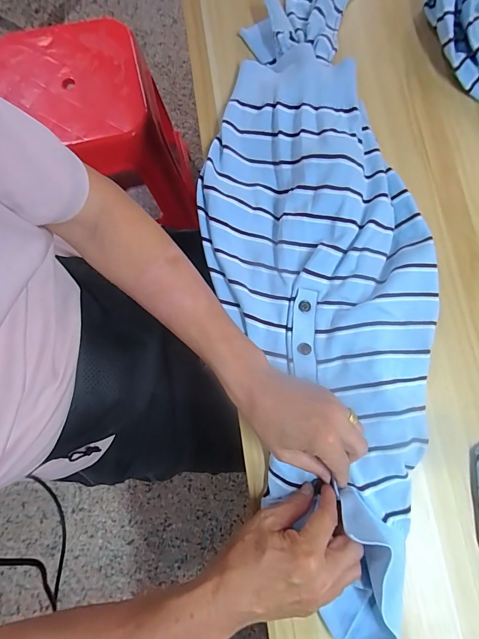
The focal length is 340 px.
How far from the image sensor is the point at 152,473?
56.7 cm

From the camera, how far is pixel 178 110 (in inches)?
48.83

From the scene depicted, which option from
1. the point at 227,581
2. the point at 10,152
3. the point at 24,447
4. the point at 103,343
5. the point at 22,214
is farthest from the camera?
the point at 103,343

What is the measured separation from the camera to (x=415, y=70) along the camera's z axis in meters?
0.46

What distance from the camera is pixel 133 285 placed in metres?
0.34

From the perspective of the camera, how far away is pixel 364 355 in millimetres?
370

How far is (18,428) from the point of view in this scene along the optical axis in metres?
0.33

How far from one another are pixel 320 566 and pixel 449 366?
26.6cm

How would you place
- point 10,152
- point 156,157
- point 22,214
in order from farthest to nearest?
point 156,157
point 22,214
point 10,152

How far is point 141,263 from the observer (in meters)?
0.32

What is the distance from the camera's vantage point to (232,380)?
33.9cm

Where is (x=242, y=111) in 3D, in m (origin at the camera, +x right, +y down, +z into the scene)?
(0.005, -0.271, 0.438)

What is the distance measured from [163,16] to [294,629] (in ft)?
5.88

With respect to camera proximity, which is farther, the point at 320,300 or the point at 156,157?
the point at 156,157

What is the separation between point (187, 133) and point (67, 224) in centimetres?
107.4

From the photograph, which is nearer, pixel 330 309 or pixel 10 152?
pixel 10 152

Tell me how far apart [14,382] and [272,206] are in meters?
0.33

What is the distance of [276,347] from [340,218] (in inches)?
6.45

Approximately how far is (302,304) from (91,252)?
228 millimetres

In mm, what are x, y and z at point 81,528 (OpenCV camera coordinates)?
(-456, 606, 1022)

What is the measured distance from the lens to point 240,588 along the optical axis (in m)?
0.30

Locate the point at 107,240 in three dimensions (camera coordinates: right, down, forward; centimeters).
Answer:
(-12.1, -7.4, 31.8)
